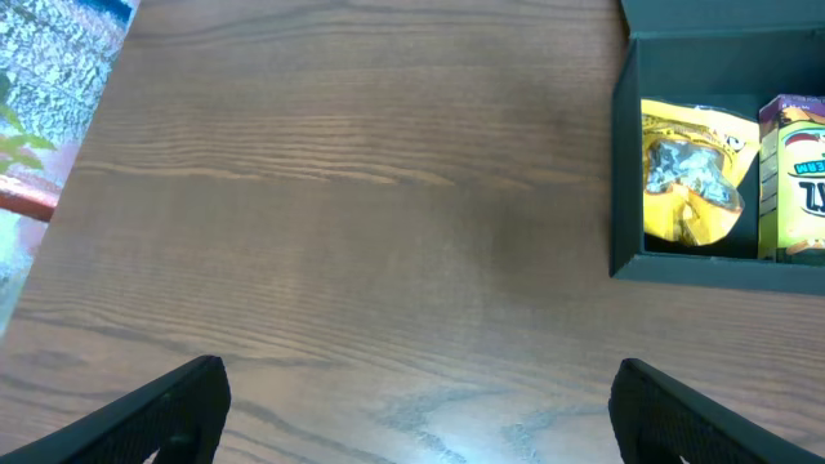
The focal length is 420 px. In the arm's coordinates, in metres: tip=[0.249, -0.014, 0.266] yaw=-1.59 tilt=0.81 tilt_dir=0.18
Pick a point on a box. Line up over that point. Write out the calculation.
Box: pixel (726, 53)
Going straight down, the gripper lands at: (482, 378)
Error right in the image ≈ 0.206 m
Error up in the image ≈ 0.243 m
Image right, in the arm's axes = (cos(yaw), sin(yaw)) = (cos(-1.59), sin(-1.59)) = (-0.019, -1.000)
Image up, in the arm's axes = (-sin(yaw), cos(yaw)) = (1.000, -0.019)
Move = error right × image right + error up × image up = 0.206 × (-0.019, -1.000) + 0.243 × (1.000, -0.019) = (0.239, -0.211) m
Goal = tip + move = (0.249, -0.014) + (0.239, -0.211) = (0.488, -0.225) m
Length of the move = √(0.239² + (-0.211)²) = 0.319 m
Lined up to begin with (within 0.02 m)? 0.319 ≥ 0.02, so no
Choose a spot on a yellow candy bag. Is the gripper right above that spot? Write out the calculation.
Yellow candy bag: pixel (700, 143)
Going straight down, the gripper lands at: (482, 378)
Error right in the image ≈ 0.178 m
Error up in the image ≈ 0.171 m
Image right, in the arm's axes = (cos(yaw), sin(yaw)) = (cos(-1.59), sin(-1.59)) = (-0.019, -1.000)
Image up, in the arm's axes = (-sin(yaw), cos(yaw)) = (1.000, -0.019)
Move = error right × image right + error up × image up = 0.178 × (-0.019, -1.000) + 0.171 × (1.000, -0.019) = (0.168, -0.181) m
Goal = tip + move = (0.249, -0.014) + (0.168, -0.181) = (0.417, -0.195) m
Length of the move = √(0.168² + (-0.181)²) = 0.247 m
Lined up (within 0.02 m)? 0.247 ≥ 0.02, so no
